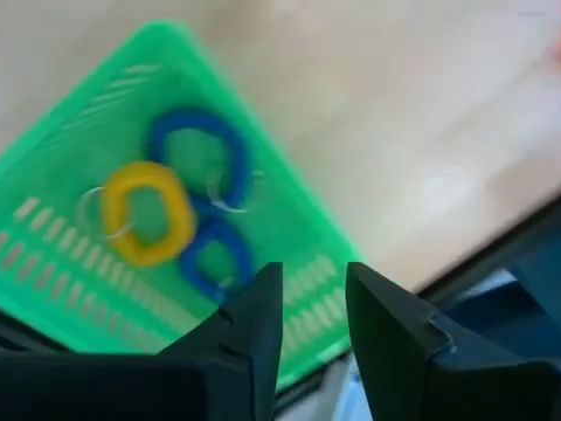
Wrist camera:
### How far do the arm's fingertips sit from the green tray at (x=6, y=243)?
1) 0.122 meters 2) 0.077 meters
1

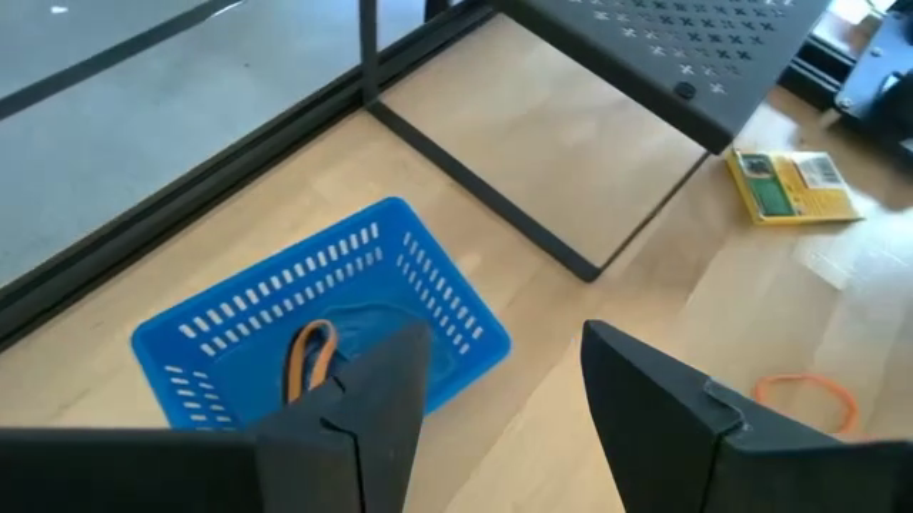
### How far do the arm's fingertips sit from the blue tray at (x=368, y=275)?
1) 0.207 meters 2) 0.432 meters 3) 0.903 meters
1

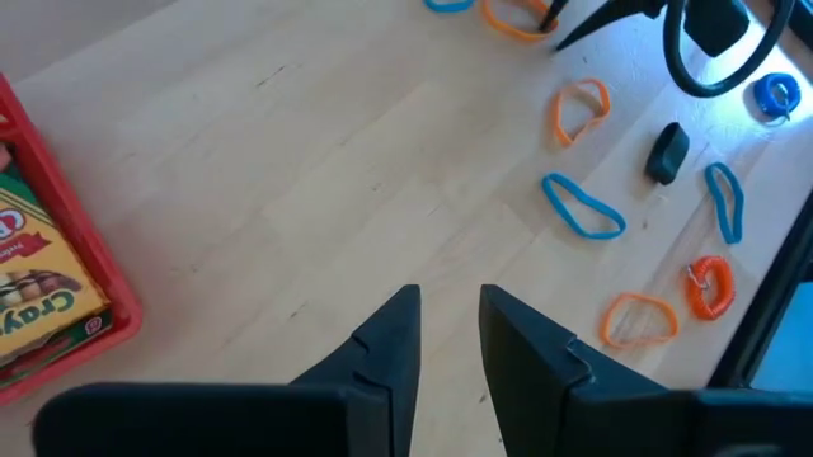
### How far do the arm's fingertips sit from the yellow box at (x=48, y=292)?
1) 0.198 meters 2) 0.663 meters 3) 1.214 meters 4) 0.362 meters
1

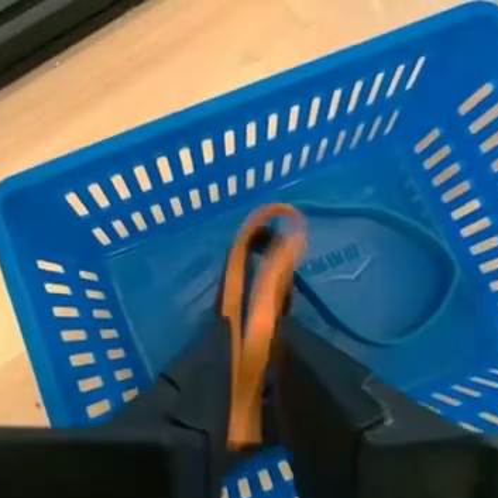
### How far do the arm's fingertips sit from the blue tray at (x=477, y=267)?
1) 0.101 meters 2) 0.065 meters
1

